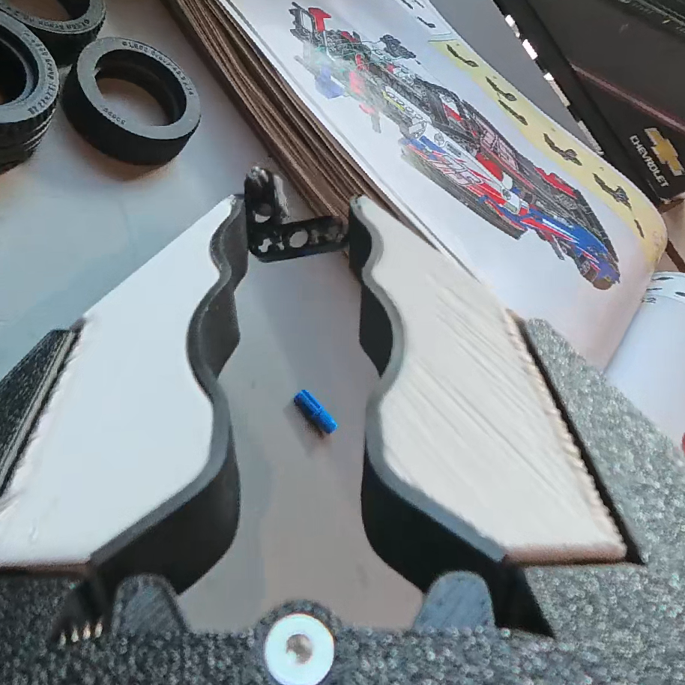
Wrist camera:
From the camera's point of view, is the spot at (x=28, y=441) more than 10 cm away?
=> no
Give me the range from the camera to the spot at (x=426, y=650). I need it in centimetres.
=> 5.6 cm
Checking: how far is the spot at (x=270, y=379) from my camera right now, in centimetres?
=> 18.8 cm
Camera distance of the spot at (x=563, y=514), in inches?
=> 2.9 in
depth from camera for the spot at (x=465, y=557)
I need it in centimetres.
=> 7.0 cm
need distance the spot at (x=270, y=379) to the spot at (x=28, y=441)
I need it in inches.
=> 4.5 in
